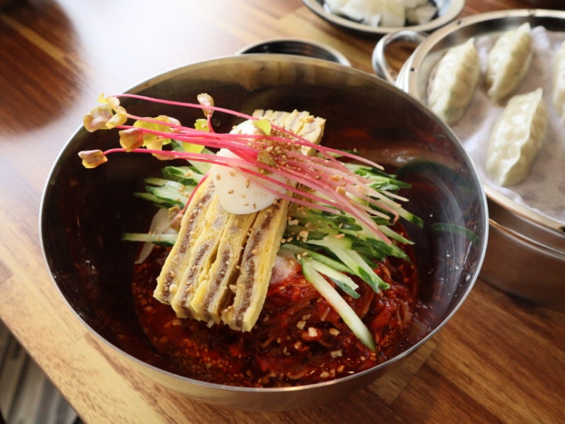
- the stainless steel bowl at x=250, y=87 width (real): 21.9 cm
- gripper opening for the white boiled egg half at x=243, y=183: 3.8 cm
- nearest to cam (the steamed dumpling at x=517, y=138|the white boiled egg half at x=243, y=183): The white boiled egg half
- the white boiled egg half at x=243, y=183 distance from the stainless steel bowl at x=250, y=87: 7.9 cm
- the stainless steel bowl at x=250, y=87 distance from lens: 37.3 cm
